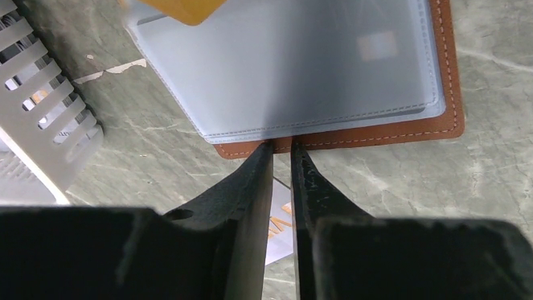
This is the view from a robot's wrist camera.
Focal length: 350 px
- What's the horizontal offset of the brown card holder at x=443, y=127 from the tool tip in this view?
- 0.057 meters to the right.
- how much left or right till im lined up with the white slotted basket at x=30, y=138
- 0.096 meters to the left.
